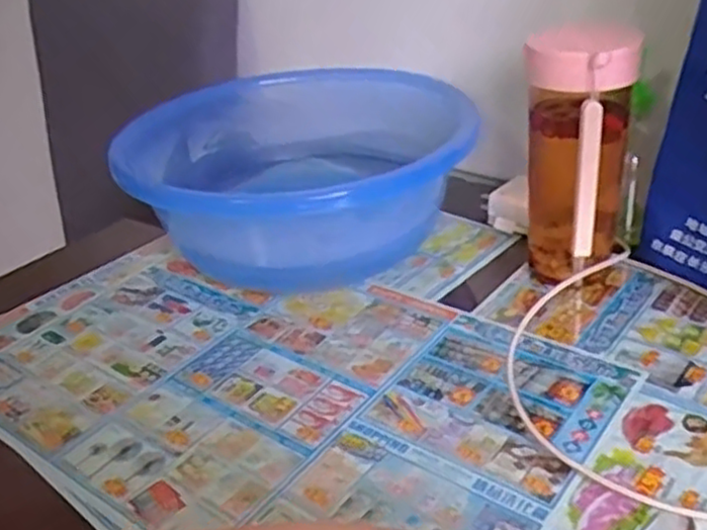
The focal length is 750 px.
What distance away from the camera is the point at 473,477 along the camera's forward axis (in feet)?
1.478

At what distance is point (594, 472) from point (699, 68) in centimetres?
27.9

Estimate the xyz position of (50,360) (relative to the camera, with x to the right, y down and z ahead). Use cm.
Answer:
(-24.6, 7.7, 60.6)

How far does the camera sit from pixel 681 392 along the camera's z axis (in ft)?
1.632

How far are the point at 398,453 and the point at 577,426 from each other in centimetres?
11.6

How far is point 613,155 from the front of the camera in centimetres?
56.6

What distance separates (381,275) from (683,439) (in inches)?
11.28

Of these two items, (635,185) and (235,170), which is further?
(235,170)

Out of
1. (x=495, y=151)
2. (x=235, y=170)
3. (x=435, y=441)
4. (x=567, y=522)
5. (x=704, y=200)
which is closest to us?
(x=567, y=522)

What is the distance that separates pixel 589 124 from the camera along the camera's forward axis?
0.522 metres

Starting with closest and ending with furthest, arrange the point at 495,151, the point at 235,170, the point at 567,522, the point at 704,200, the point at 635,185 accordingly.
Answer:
the point at 567,522 < the point at 704,200 < the point at 635,185 < the point at 235,170 < the point at 495,151

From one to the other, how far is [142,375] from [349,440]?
0.610 feet

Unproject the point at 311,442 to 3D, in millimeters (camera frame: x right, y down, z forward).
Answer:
(-28, 117, 494)

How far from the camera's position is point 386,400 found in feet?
1.699

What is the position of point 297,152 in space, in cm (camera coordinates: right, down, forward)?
(-6.5, -13.1, 87.0)

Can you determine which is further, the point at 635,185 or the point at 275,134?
the point at 275,134

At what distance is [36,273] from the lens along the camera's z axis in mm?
757

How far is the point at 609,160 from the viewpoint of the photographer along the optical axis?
566mm

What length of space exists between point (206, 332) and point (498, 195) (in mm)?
303

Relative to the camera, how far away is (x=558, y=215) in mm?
609

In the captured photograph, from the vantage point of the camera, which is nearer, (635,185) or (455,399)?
(455,399)

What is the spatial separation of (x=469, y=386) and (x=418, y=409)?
0.042 metres

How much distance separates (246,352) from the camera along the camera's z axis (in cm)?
58.2
